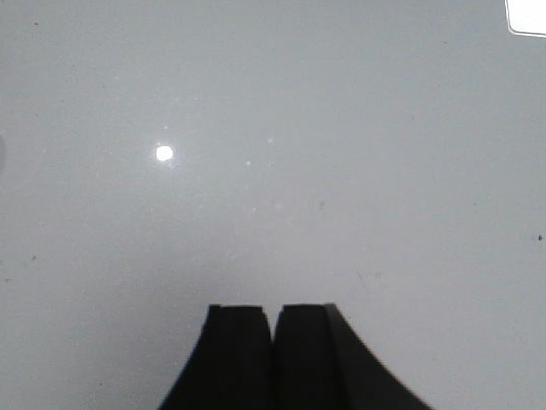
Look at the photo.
Which one is less deep in the scene, point (x=46, y=319) or point (x=388, y=6)?
Answer: point (x=46, y=319)
Work out how far point (x=91, y=209) is from the camera's viewpoint. Roughly is fine. Say it as you would aloud.
Answer: thirty-six centimetres
In this picture, how far from the camera is point (x=151, y=196)? Roughly is fine. Say it as you would aloud.
Answer: thirty-six centimetres
